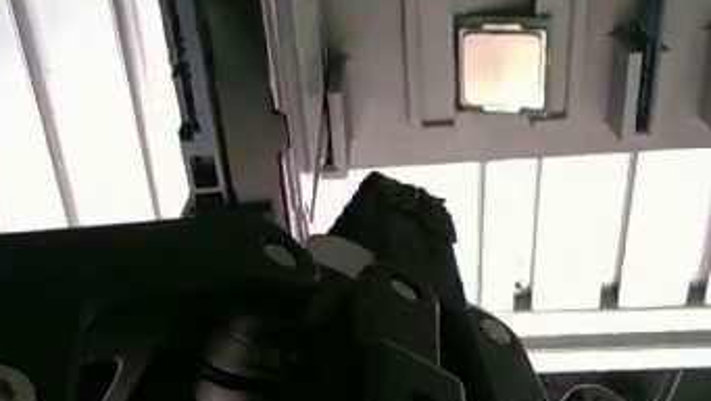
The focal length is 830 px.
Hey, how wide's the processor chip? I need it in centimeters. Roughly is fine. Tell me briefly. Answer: About 3 centimetres, judging by the image.
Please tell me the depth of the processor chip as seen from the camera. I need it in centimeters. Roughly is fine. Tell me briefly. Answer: Approximately 31 centimetres.
